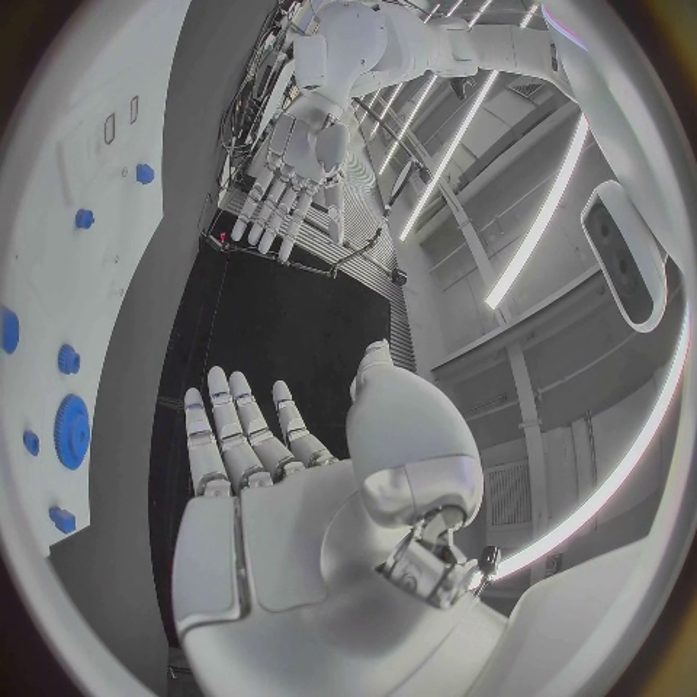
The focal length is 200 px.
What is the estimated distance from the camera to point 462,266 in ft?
8.55

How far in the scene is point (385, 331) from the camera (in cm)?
150.2

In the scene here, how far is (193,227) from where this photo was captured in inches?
16.91

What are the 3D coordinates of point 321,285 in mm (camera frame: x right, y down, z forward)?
(-129, -321, 1206)

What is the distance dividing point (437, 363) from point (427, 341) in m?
0.24

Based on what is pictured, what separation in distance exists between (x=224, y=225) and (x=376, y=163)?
4184 millimetres

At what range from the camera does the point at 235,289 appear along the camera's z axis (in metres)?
0.88

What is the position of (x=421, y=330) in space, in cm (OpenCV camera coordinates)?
(94.2, -17.5, 220.3)

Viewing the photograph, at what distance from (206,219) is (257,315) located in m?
0.45

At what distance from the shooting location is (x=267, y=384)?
89.1 cm

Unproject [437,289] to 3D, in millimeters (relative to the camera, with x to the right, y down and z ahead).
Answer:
(1575, -781, 2952)

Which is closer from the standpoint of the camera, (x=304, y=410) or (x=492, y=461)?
(x=304, y=410)

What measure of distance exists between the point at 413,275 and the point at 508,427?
2044 millimetres

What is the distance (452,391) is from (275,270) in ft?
7.59

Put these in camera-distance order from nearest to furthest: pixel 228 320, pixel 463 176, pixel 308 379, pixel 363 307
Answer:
pixel 228 320 → pixel 308 379 → pixel 363 307 → pixel 463 176

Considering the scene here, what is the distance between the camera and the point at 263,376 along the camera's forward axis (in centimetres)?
88.8

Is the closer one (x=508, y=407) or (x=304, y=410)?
(x=304, y=410)

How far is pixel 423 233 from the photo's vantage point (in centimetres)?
308.0

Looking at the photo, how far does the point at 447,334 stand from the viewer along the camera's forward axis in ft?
8.44

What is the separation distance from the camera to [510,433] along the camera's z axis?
182.4 centimetres

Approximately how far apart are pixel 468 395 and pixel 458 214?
6.587 ft

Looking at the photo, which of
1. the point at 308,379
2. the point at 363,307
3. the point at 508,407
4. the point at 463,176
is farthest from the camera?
the point at 463,176

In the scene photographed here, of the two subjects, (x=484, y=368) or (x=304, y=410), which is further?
(x=484, y=368)
